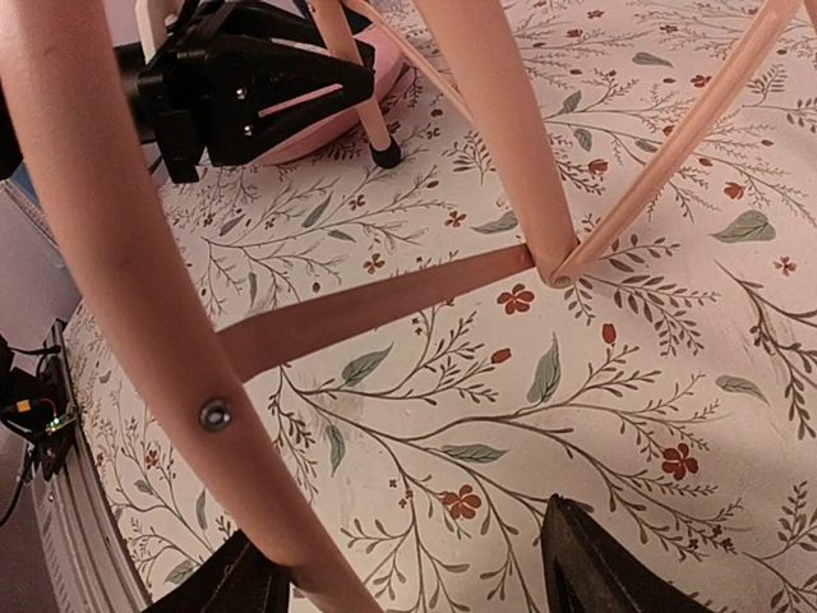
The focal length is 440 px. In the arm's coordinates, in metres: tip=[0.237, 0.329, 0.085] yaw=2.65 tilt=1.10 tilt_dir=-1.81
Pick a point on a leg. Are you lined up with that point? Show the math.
Leg: pixel (141, 281)
Spot straight below the gripper: (416, 526)
Offset right in the image ≈ 0.005 m (measured parallel to the ground, though from here the point appears left of the landing spot)
Offset up in the image ≈ 0.016 m
Image right, in the arm's axes = (cos(yaw), sin(yaw)) = (cos(2.65), sin(2.65)) = (-0.882, 0.472)
Image up, in the arm's axes = (-sin(yaw), cos(yaw)) = (-0.472, -0.882)
Move = offset right × image right + offset up × image up = 0.005 × (-0.882, 0.472) + 0.016 × (-0.472, -0.882) = (-0.012, -0.012) m
Goal = tip + move = (0.237, 0.329) + (-0.012, -0.012) = (0.225, 0.317) m
Distance to move = √((-0.012)² + (-0.012)²) = 0.017 m
Lined up (within 0.02 m)? 0.017 < 0.02, so yes
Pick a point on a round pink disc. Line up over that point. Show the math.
Round pink disc: pixel (335, 128)
Spot straight below the gripper: (416, 526)
Offset right in the image ≈ -0.093 m
Offset up in the image ≈ 0.299 m
Image right, in the arm's axes = (cos(yaw), sin(yaw)) = (cos(2.65), sin(2.65)) = (-0.882, 0.472)
Image up, in the arm's axes = (-sin(yaw), cos(yaw)) = (-0.472, -0.882)
Move = offset right × image right + offset up × image up = -0.093 × (-0.882, 0.472) + 0.299 × (-0.472, -0.882) = (-0.059, -0.308) m
Goal = tip + move = (0.237, 0.329) + (-0.059, -0.308) = (0.178, 0.021) m
Distance to move = √((-0.059)² + (-0.308)²) = 0.314 m
Lined up before moving (within 0.02 m)? 0.314 ≥ 0.02, so no
